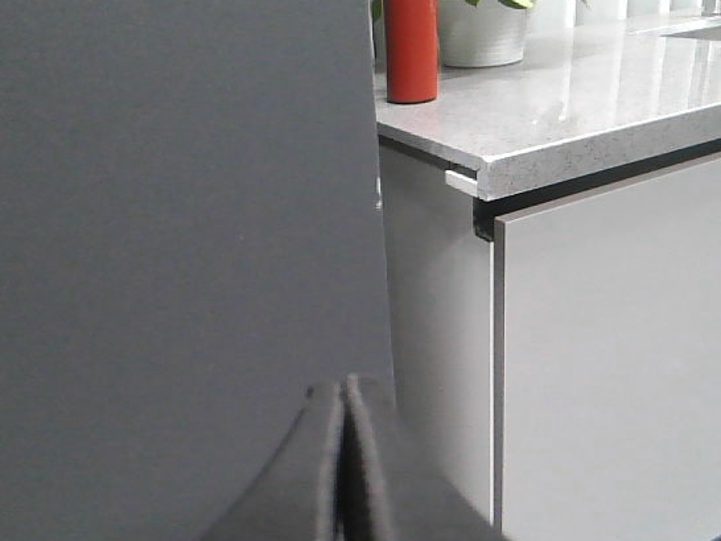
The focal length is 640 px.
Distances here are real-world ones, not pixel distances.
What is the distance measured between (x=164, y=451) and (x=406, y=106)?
1.848ft

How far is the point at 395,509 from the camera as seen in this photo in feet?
0.24

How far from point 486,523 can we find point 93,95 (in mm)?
397

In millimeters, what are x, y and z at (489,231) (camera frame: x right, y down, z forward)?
(138, -42, 696)

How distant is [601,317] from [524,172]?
25.6 cm

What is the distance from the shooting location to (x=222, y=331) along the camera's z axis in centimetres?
50.8

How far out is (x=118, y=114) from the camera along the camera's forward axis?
0.41 meters

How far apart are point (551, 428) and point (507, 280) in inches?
9.77

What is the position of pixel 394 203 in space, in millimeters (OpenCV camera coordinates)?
(44, -88, 847)

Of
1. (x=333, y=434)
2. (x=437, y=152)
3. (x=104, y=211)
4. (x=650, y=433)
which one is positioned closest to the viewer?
(x=333, y=434)

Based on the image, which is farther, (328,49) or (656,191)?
(656,191)

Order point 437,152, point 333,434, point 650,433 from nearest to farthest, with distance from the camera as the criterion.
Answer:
point 333,434, point 437,152, point 650,433

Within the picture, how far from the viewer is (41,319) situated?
0.43m

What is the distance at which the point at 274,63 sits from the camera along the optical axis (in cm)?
45.6

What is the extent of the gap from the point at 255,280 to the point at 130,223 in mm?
108

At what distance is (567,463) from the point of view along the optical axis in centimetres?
88.8

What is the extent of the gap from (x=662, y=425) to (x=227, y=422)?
0.71 m

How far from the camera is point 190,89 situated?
0.43 metres

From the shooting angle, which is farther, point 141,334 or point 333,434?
point 141,334

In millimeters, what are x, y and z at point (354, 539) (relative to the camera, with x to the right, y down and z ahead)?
(-1, 33, 82)

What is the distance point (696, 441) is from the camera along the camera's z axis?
41.05 inches

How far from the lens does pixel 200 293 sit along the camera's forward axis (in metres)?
0.49

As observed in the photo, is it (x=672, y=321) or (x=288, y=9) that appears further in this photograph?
(x=672, y=321)
